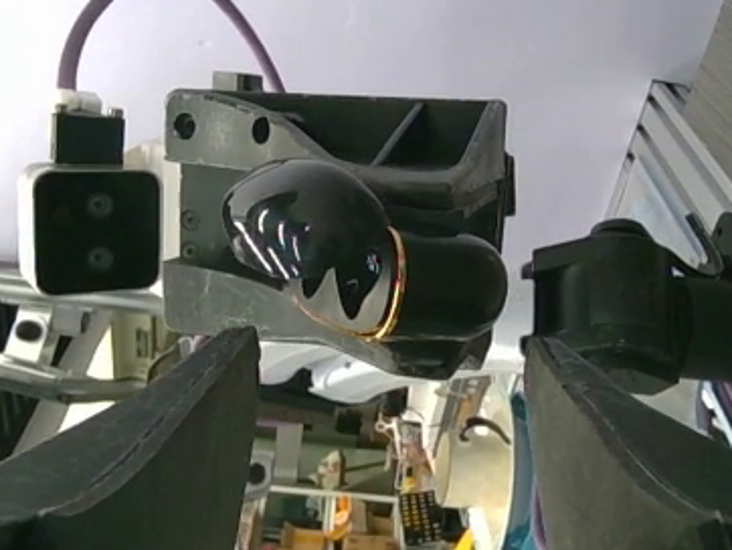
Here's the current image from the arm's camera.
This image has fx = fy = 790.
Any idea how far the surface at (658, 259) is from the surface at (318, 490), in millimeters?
Roughly 4155 millimeters in a straight line.

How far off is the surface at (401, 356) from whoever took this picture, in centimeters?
I'd estimate 16 centimeters.

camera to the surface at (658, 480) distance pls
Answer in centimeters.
About 8 centimeters from the camera.

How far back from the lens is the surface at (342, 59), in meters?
Maybe 0.69 meters.

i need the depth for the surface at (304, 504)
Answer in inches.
It's about 172 inches away.

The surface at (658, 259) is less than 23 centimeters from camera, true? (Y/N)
N

